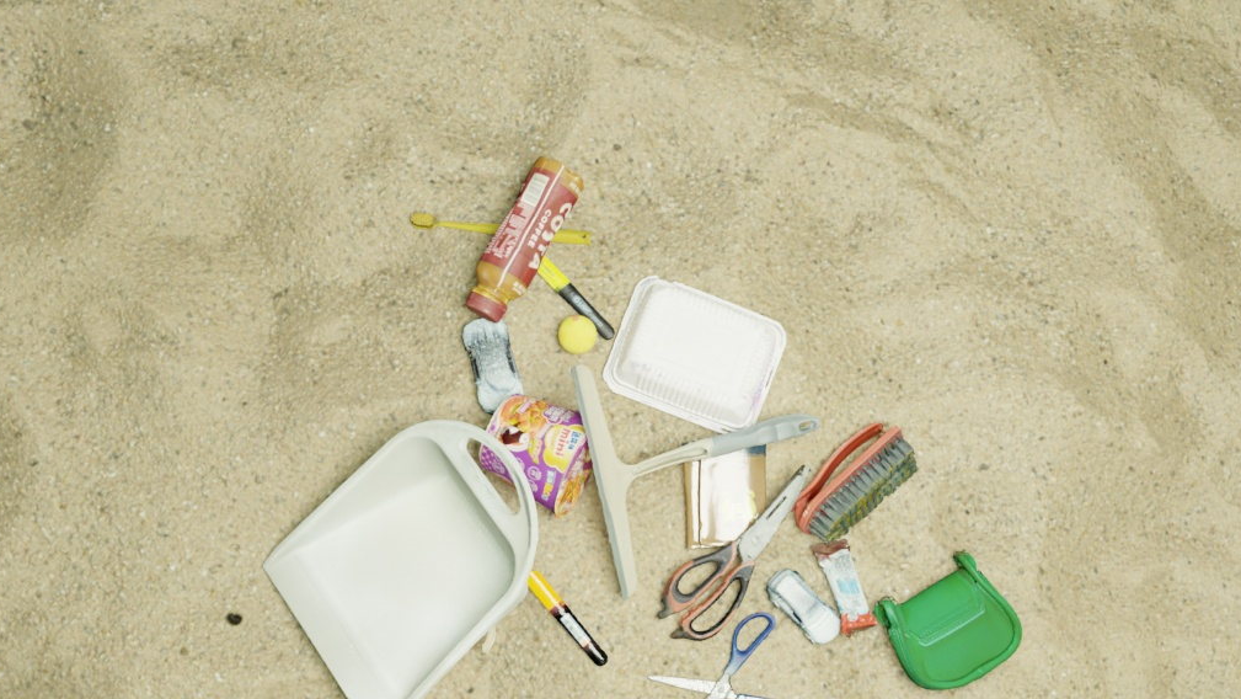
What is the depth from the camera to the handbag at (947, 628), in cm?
117.7
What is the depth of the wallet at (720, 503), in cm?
118.8
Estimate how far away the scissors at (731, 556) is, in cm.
116.2
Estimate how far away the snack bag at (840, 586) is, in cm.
118.5
